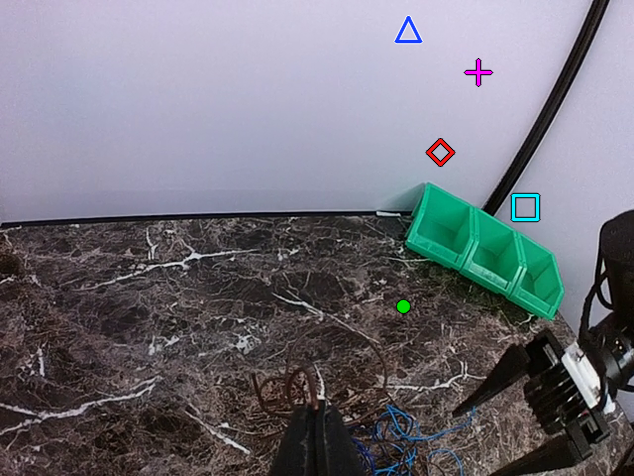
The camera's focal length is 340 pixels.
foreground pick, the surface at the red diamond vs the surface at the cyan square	the surface at the red diamond
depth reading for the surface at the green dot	533 mm
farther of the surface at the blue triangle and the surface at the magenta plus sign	the surface at the magenta plus sign
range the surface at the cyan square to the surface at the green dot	554 mm
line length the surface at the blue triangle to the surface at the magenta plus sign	202 mm
